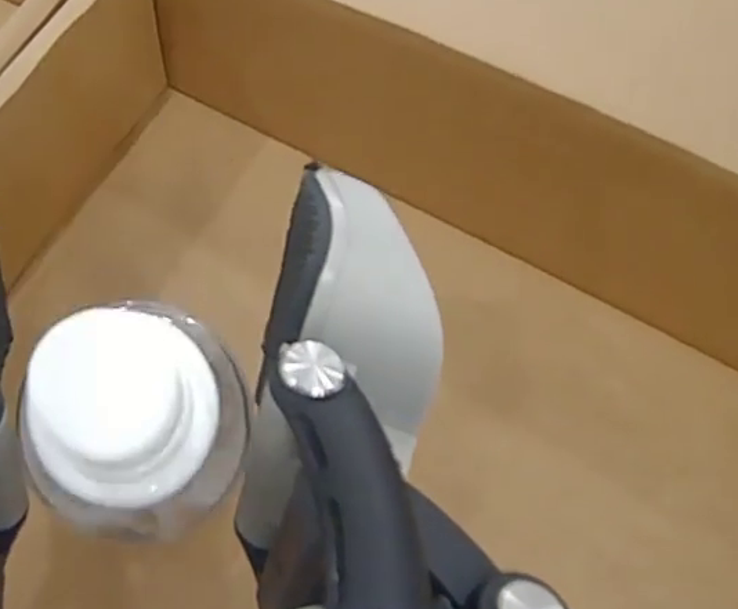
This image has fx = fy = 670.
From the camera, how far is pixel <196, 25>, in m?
0.194 m

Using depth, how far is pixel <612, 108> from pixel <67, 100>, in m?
0.141 m

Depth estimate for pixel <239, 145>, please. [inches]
8.8 in

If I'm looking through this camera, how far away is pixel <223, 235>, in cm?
21.4 cm

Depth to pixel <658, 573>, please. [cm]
20.6 cm

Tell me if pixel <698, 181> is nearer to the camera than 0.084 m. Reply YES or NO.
NO

